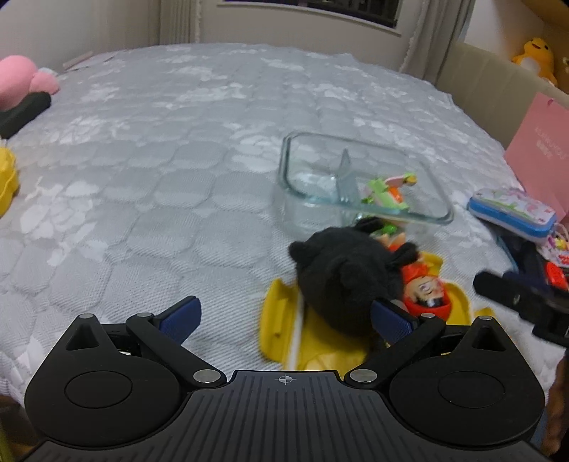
The spot at pixel (389, 122) lies at roughly 518 millimeters from the camera.
The spot at pixel (494, 209) lies at roughly 306 millimeters from the camera.
The spot at pixel (140, 112) lies at roughly 426 millimeters from the camera.
The spot at pixel (246, 221) lies at roughly 271 millimeters from the camera.
The spot at pixel (94, 339) lies at roughly 70 millimeters from the camera.
The spot at pixel (232, 158) lies at roughly 343 millimeters from the camera.
Measured in 3D, the distance from the spot at pixel (494, 209) to the spot at pixel (452, 41) is 2035 millimeters.
